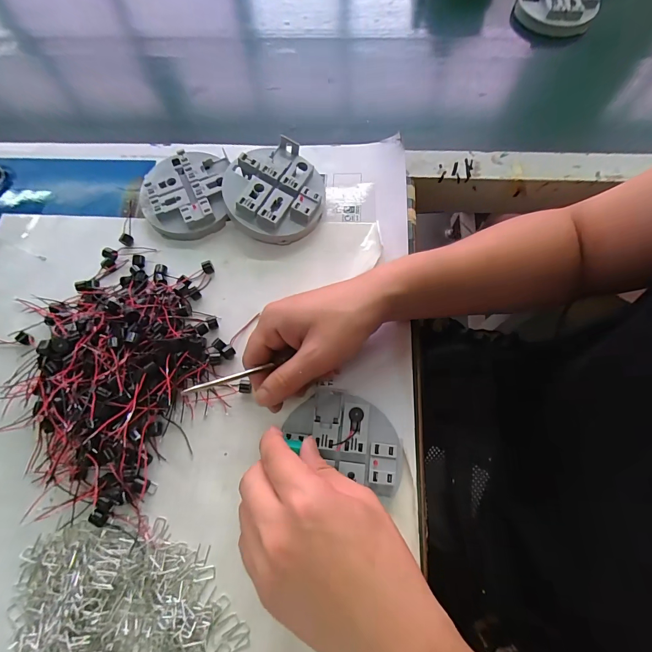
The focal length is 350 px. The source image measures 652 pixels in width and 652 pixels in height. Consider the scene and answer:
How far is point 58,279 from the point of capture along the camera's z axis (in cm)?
35.1

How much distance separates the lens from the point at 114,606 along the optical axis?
0.851 ft

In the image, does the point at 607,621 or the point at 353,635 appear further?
the point at 607,621

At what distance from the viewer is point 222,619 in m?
0.260

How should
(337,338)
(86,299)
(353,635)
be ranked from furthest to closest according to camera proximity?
(86,299) → (337,338) → (353,635)

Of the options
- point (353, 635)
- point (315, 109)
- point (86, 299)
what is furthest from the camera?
point (315, 109)

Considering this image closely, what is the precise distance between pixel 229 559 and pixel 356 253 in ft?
0.956

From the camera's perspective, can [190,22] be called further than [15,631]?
Yes

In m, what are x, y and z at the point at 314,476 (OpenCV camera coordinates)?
(-0.007, 0.088, 0.204)

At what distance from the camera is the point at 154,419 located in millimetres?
301

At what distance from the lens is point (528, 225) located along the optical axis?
0.329m

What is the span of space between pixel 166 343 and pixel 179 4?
30.61 inches

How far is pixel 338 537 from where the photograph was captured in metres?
0.179

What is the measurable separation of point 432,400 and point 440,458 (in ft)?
0.259

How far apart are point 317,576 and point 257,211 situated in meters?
0.295

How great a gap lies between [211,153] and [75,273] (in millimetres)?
190

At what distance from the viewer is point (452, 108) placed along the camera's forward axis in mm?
1167

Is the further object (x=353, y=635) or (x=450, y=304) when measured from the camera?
(x=450, y=304)

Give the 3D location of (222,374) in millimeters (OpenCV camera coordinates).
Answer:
(-94, 44, 319)

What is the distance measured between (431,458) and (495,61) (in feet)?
3.824

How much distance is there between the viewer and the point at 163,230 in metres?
0.361

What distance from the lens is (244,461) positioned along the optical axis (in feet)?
0.975

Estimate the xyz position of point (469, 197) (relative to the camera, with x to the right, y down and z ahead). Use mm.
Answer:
(169, -152, 412)
